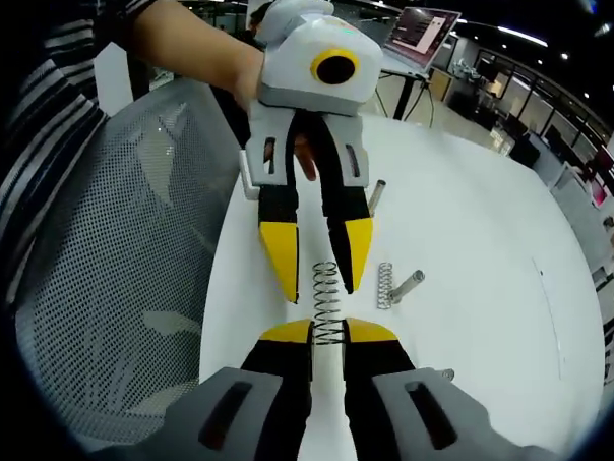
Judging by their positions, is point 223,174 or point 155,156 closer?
point 155,156

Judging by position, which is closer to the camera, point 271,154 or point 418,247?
point 271,154

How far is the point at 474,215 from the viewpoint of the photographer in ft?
1.013

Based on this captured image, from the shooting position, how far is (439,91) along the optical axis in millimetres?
3516

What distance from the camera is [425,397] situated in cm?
4.1

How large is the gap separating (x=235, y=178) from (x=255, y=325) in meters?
0.229

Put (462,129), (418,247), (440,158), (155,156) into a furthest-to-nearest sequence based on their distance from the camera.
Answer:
(462,129) > (440,158) > (418,247) > (155,156)

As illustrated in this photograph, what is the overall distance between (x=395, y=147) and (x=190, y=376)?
0.528m

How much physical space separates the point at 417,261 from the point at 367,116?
426 mm

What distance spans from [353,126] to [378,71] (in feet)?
0.162

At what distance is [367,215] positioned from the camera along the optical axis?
5.46 inches

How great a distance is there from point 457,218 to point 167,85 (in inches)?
18.80

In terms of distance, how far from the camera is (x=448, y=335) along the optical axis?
18.4cm

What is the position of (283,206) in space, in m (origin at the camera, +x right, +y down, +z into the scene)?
(-0.014, -0.014, 0.124)

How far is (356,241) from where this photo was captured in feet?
0.439

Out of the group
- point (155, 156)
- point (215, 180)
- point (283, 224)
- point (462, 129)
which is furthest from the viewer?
point (462, 129)

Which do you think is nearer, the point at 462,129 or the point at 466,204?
the point at 466,204

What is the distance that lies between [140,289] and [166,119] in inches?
7.77

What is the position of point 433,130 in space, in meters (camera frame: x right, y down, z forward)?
(0.380, -0.303, 0.520)

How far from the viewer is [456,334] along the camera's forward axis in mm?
184

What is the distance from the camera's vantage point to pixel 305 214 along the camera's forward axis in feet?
0.902

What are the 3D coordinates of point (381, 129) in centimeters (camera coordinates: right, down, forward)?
(17.8, -24.3, 45.7)

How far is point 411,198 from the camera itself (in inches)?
12.30
